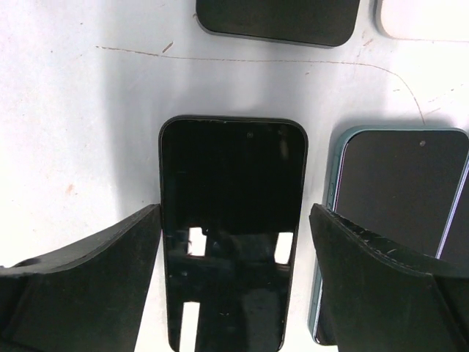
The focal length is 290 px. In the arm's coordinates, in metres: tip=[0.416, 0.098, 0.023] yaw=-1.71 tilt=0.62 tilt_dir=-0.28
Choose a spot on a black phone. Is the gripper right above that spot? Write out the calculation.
Black phone: pixel (231, 221)
Where the gripper would land: (235, 209)
Gap right in the picture ≈ -0.002 m
Gap up in the picture ≈ -0.007 m
Picture right, in the arm's axes = (cos(yaw), sin(yaw)) = (cos(-1.71), sin(-1.71)) = (-0.139, -0.990)
Picture up, in the arm's axes = (-sin(yaw), cos(yaw)) = (0.990, -0.139)
Move = gap right * picture right + gap up * picture up = -0.002 * (-0.139, -0.990) + (-0.007) * (0.990, -0.139) = (-0.007, 0.003) m
Target = tip + move = (0.416, 0.098) + (-0.007, 0.003) = (0.409, 0.101) m
Distance to move = sqrt((-0.007)^2 + 0.003^2) = 0.008 m
Lined up (within 0.02 m)? 0.008 < 0.02, so yes
